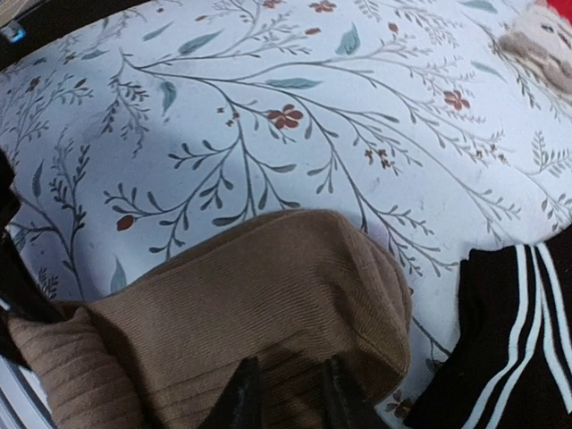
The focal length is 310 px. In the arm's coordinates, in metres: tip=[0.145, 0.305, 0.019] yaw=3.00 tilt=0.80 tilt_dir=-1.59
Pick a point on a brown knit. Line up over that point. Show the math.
Brown knit: pixel (292, 290)
Where the gripper would land: (291, 368)
Gap right in the image ≈ 0.001 m
Gap up in the image ≈ 0.027 m
Image right, in the arm's axes = (cos(yaw), sin(yaw)) = (cos(3.00), sin(3.00)) = (-0.990, 0.141)
Image up, in the arm's axes = (-sin(yaw), cos(yaw)) = (-0.141, -0.990)
Move = gap right × image right + gap up × image up = 0.001 × (-0.990, 0.141) + 0.027 × (-0.141, -0.990) = (-0.005, -0.027) m
New position = tip + move = (0.145, 0.305) + (-0.005, -0.027) = (0.140, 0.278) m
Distance to move = √((-0.005)² + (-0.027)²) = 0.027 m
Lined up to begin with (within 0.02 m)? 0.027 ≥ 0.02, so no
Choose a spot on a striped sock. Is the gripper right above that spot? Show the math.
Striped sock: pixel (505, 377)
Where the gripper would land: (291, 368)
Gap right in the image ≈ 0.080 m
Gap up in the image ≈ -0.014 m
Image right, in the arm's axes = (cos(yaw), sin(yaw)) = (cos(3.00), sin(3.00)) = (-0.990, 0.141)
Image up, in the arm's axes = (-sin(yaw), cos(yaw)) = (-0.141, -0.990)
Move = gap right × image right + gap up × image up = 0.080 × (-0.990, 0.141) + (-0.014) × (-0.141, -0.990) = (-0.077, 0.025) m
New position = tip + move = (0.145, 0.305) + (-0.077, 0.025) = (0.068, 0.330) m
Distance to move = √((-0.077)² + 0.025²) = 0.081 m
Lined up (within 0.02 m)? 0.081 ≥ 0.02, so no
